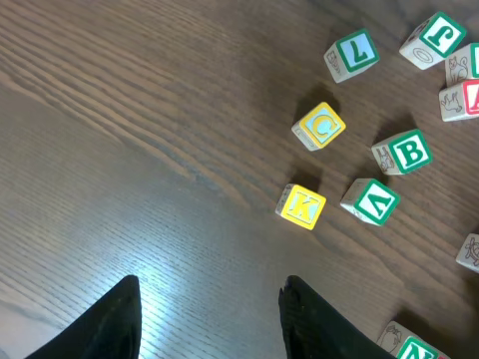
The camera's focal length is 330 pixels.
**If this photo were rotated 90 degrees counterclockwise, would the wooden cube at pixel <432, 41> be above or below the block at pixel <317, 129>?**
Above.

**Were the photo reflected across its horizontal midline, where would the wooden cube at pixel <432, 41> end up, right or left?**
Right.

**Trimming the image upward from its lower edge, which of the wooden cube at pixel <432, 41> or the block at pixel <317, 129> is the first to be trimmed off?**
The block.

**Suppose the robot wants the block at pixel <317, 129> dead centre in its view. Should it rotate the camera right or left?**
Right.

